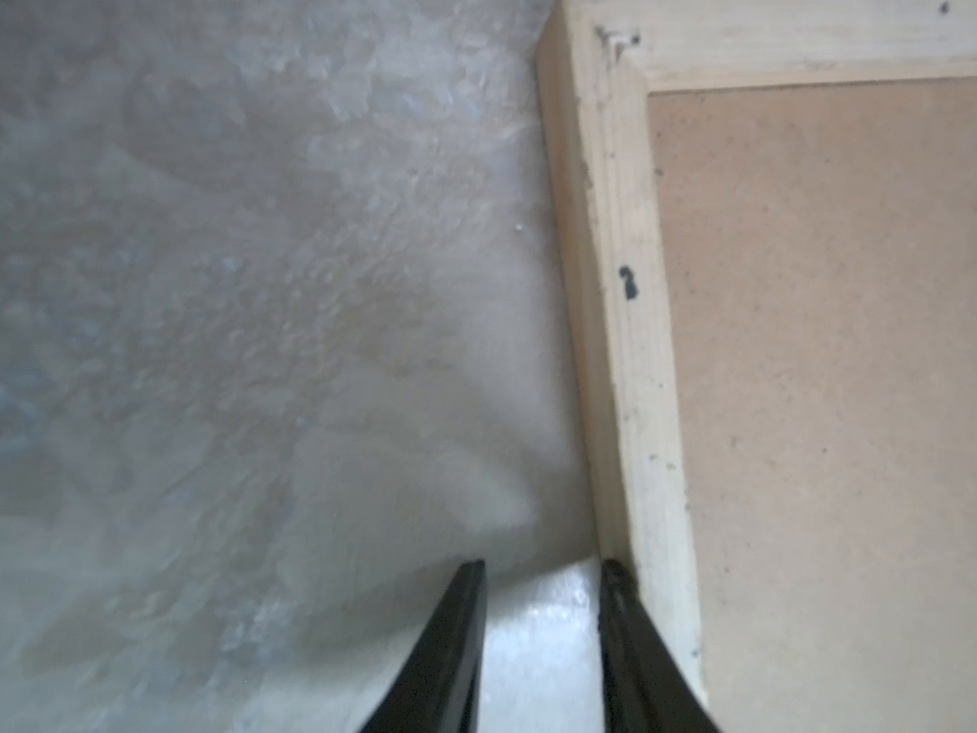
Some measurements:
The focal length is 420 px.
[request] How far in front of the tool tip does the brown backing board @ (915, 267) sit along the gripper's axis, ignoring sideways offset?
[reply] The along-axis distance from the fingertips to the brown backing board @ (915, 267) works out to 4.6 centimeters.
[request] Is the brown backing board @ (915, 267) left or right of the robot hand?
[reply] To reach the brown backing board @ (915, 267), the hand has to go right.
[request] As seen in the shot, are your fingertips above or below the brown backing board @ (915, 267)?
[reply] The fingertips appear below the brown backing board @ (915, 267) in the shot.
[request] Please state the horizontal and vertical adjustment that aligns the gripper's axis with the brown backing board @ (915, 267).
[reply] Aligning the claw with the brown backing board @ (915, 267) in the gripper's own frame takes 10.1 centimeters right and 5.5 centimeters up.
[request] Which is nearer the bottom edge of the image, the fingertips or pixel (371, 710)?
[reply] Pixel (371, 710) is nearer the bottom of the image than the fingertips.
